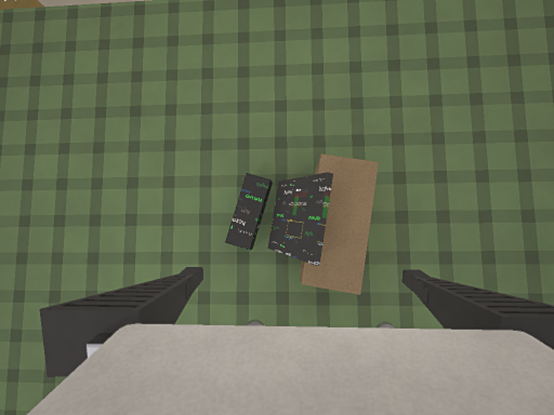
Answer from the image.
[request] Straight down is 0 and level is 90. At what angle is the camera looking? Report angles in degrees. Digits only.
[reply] 6
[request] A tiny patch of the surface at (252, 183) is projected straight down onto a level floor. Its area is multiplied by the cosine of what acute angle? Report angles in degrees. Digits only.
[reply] 0
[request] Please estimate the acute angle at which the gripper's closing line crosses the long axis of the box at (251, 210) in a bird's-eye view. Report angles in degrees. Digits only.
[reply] 74
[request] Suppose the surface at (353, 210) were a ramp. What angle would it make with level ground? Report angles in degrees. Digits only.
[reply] 0
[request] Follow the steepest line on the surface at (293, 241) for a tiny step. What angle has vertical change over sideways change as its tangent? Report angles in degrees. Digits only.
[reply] 59
